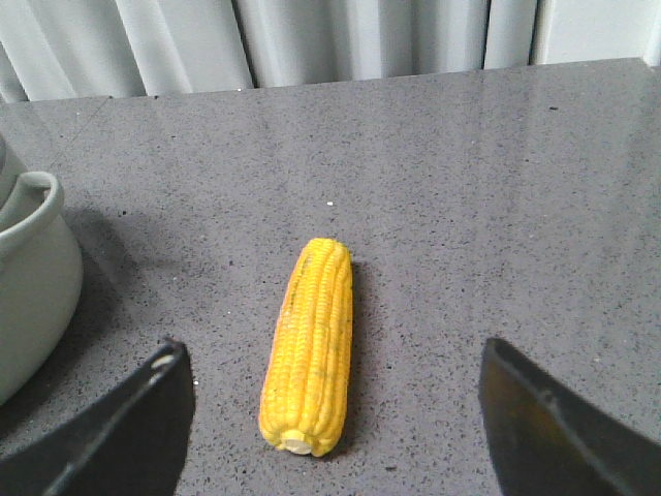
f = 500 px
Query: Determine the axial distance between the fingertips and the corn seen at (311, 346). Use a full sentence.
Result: Along the tool axis, the corn seen at (311, 346) sits beyond the tool tip by 0.161 m.
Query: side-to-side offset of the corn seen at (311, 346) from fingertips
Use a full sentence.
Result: Lining my fingers up with the corn seen at (311, 346) takes a sideways move of 0.012 m to the left.
